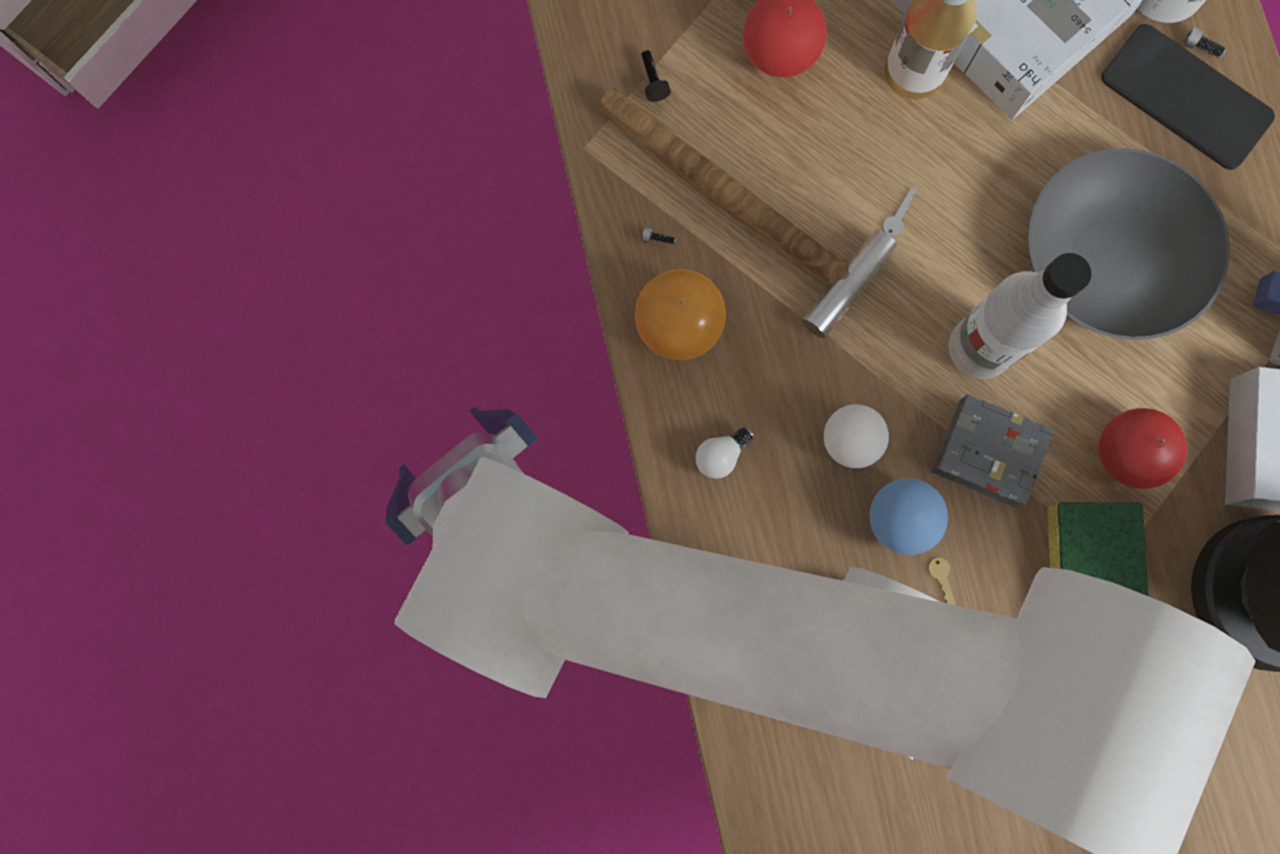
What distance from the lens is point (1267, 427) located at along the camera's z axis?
997 mm

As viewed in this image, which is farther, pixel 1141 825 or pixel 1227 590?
pixel 1227 590

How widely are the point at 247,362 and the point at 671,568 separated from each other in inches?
57.62

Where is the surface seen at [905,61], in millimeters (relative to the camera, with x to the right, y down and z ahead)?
(243, -334, 1052)

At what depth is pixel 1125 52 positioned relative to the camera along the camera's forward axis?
1104mm

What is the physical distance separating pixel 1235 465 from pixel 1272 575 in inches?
5.76

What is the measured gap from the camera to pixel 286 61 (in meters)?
1.988

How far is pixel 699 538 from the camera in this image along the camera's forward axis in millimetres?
1038

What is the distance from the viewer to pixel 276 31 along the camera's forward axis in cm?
199.8

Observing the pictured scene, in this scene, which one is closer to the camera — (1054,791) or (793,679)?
(1054,791)

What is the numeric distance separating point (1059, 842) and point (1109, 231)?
554 millimetres

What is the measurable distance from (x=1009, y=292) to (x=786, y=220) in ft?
0.772

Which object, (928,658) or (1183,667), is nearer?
(1183,667)

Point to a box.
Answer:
[993,451]

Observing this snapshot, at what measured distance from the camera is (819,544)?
1036 mm

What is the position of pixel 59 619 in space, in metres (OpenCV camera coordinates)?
(-0.924, 0.306, 1.831)

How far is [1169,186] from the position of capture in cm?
106.4

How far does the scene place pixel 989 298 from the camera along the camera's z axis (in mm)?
944
